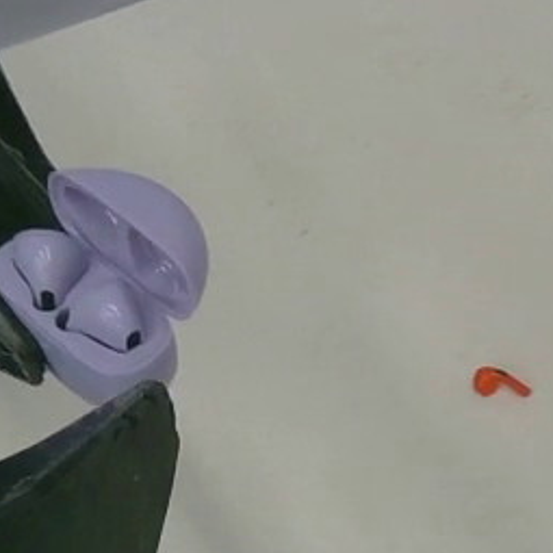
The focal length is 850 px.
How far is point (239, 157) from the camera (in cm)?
58.9
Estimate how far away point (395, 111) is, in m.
0.62
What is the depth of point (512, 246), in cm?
54.4
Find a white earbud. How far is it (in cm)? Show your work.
Location: (103, 313)
Edges: (71, 297), (144, 326)
Size in the image = √((144 - 71)² + (326 - 297)²) = 79 px
Actual size ≈ 1.6 cm
Depth = focal length × actual size / size in the image = 850 × 1.6 / 79 = 17.2 cm
